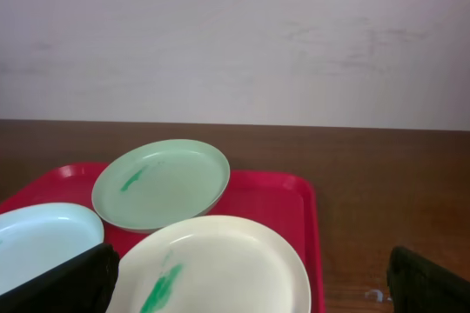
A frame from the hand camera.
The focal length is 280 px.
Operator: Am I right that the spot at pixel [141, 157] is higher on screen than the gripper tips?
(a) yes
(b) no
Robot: a
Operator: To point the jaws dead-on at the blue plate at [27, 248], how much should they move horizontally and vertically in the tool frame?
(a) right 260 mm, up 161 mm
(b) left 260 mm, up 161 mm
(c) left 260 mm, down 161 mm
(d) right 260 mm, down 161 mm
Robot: c
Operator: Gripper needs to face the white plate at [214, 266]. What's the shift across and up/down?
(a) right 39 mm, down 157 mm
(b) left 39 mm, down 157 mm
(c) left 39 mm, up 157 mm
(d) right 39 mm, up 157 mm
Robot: b
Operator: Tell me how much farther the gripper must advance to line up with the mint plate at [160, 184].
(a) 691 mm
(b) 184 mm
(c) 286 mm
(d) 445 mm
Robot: c
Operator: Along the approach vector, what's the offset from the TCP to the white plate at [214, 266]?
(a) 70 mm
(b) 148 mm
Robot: b
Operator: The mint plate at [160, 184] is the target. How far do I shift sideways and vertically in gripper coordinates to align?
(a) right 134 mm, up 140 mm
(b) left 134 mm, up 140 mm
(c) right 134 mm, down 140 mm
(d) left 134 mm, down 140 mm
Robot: d
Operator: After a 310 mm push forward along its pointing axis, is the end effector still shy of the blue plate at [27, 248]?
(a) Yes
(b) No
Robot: b
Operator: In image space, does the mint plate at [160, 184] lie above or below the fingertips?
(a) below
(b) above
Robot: b
